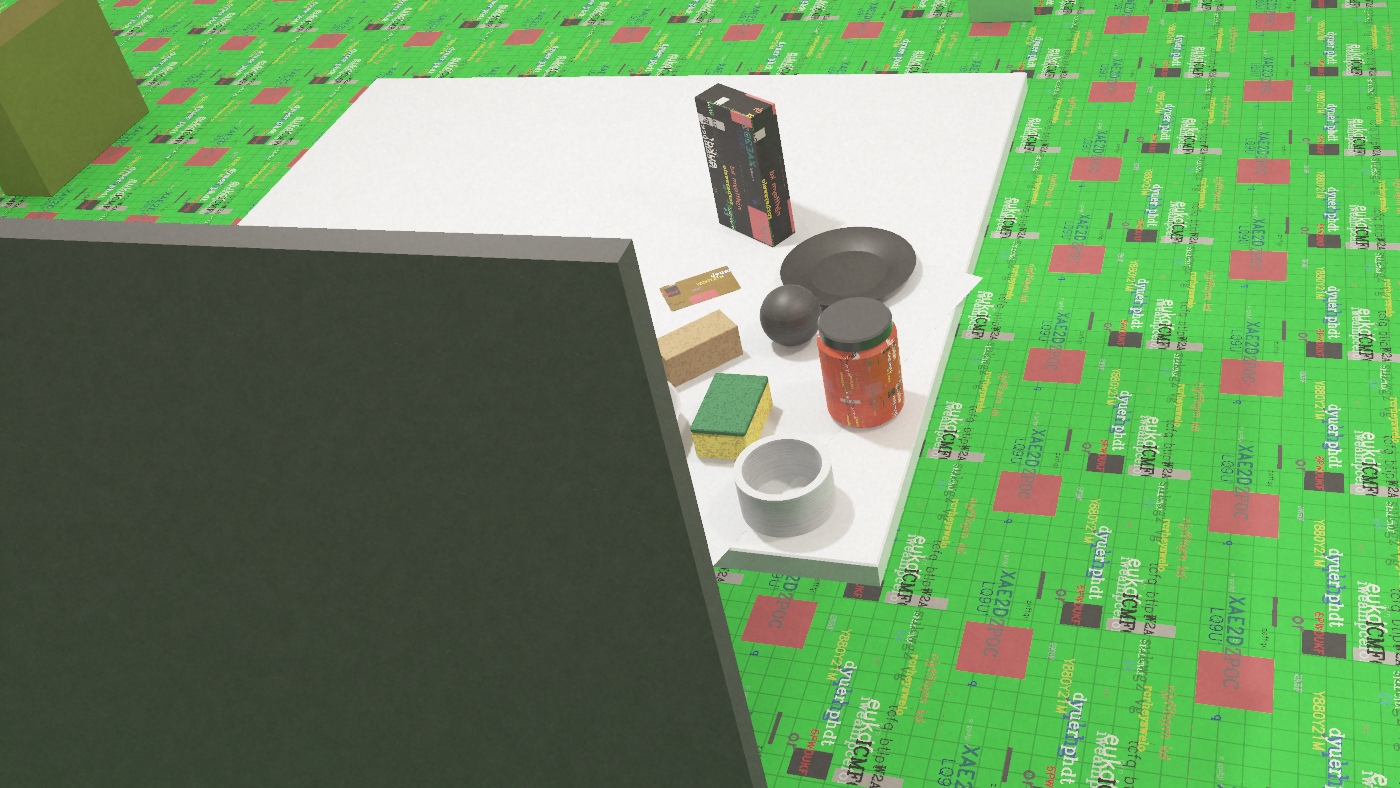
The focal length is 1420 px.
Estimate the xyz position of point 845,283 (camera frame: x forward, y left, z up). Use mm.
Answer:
(1603, -164, 125)

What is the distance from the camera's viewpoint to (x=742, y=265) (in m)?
1.675

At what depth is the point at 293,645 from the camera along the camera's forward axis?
0.996 meters

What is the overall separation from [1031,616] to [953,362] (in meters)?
0.614

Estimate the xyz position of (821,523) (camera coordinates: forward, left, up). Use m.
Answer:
(1.321, -0.113, -0.121)

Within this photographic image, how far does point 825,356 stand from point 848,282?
0.252 m

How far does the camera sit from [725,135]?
1.638m

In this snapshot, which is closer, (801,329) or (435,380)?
(435,380)

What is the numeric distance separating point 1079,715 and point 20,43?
3.095m

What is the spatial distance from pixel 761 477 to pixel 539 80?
1.006 meters

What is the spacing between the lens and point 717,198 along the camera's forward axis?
1725 millimetres

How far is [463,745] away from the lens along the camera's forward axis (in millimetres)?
1013

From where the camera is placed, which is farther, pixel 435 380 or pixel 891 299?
pixel 891 299

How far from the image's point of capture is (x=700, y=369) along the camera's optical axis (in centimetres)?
152.3

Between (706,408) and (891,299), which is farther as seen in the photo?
(891,299)

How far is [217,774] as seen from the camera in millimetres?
1173

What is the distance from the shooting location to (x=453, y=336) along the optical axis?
2.417 feet
